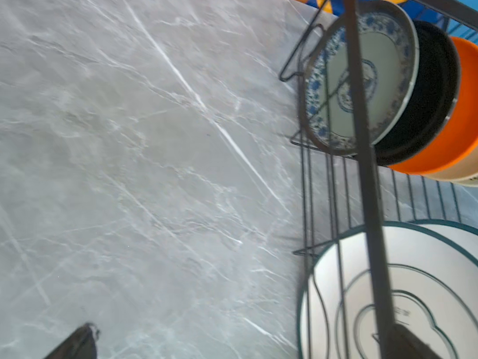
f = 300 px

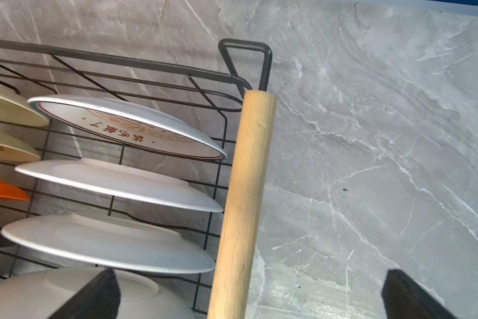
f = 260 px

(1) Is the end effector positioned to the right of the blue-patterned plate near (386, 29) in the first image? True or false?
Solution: False
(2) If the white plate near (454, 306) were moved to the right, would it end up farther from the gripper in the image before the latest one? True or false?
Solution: True
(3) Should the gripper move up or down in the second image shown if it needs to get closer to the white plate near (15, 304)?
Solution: down
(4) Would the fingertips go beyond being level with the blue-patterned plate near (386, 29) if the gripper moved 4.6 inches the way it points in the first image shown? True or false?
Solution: False
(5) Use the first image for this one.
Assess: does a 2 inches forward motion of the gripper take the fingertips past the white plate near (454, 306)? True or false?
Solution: False
